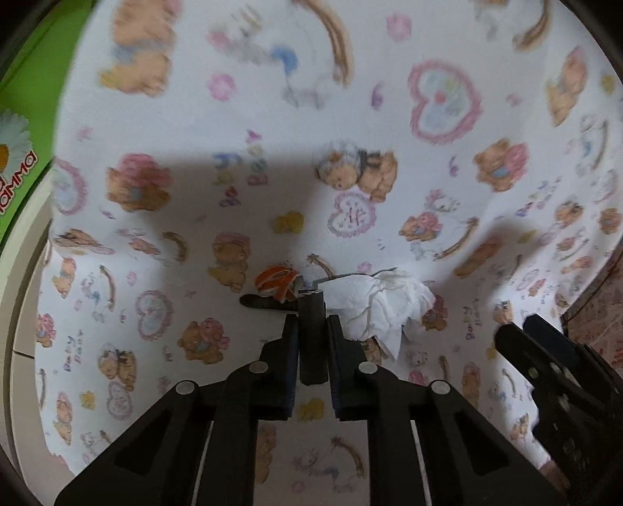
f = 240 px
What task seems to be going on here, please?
The gripper seems to be picking up small items from the printed cloth.
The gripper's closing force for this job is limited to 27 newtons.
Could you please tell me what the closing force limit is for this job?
27 newtons
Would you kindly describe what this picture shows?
A black two-fingered gripper reaches over a white cloth printed with teddy bears, where a few small items, including a crumpled white tissue, lie close together.
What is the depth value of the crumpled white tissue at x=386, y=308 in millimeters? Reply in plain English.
About 141 mm from the camera.
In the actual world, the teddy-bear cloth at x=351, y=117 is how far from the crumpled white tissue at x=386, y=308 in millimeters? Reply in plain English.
That's roughly 109 mm.
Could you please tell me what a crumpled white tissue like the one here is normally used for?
Wiping or cleaning up
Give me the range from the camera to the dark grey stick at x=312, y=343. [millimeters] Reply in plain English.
111 mm.
